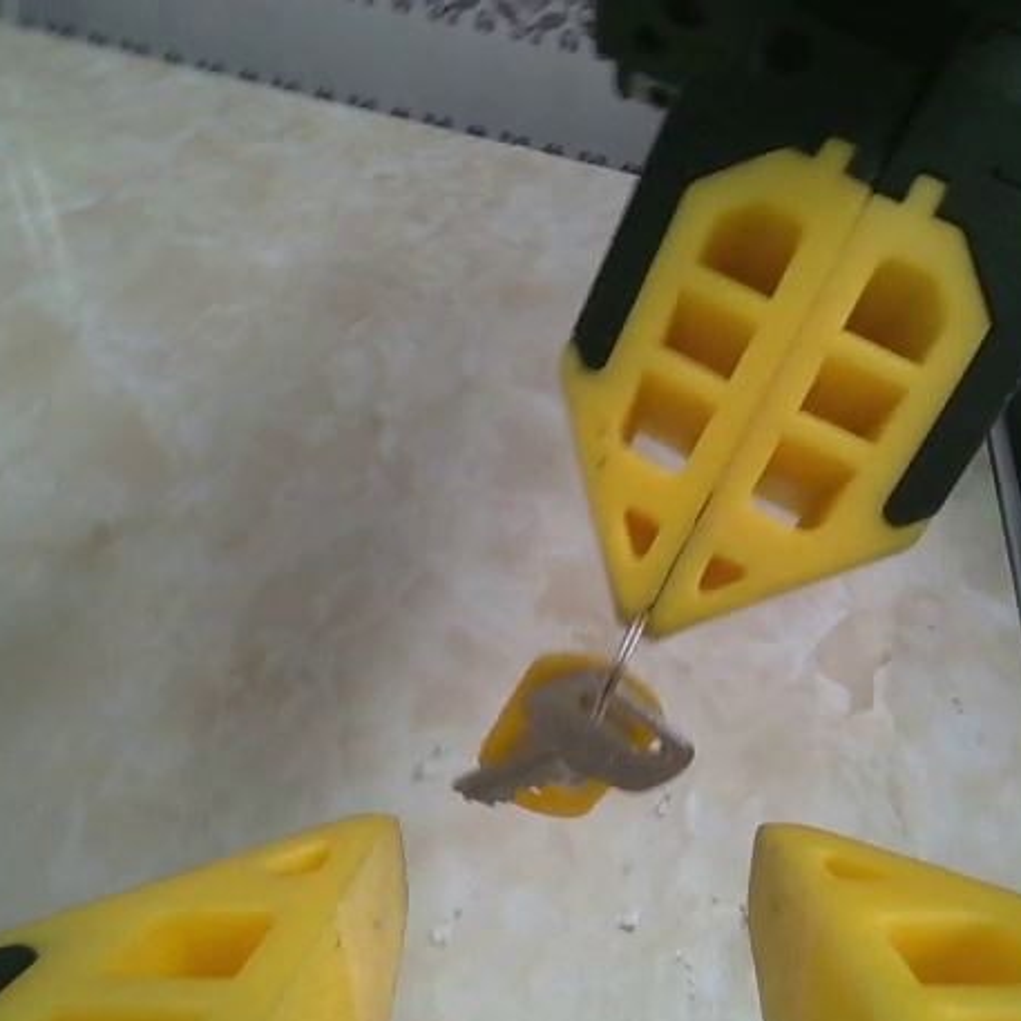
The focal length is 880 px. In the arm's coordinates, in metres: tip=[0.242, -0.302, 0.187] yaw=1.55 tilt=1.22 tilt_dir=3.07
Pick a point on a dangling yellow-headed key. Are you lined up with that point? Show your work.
Dangling yellow-headed key: pixel (570, 760)
Where the gripper would land if it went straight down: below the picture
Offset right in the picture ~ 0.002 m
Offset up in the picture ~ 0.025 m
Picture right, in the arm's axes = (cos(yaw), sin(yaw)) = (cos(1.55), sin(1.55)) = (0.021, 1.000)
Picture up, in the arm's axes = (-sin(yaw), cos(yaw)) = (-1.000, 0.021)
Move = offset right * picture right + offset up * picture up = 0.002 * (0.021, 1.000) + 0.025 * (-1.000, 0.021) = (-0.025, 0.003) m
Target = tip + move = (0.242, -0.302) + (-0.025, 0.003) = (0.217, -0.299) m
Length of the move = sqrt((-0.025)**2 + 0.003**2) = 0.025 m
Lined up (within 0.02 m)? 0.025 >= 0.02, so no
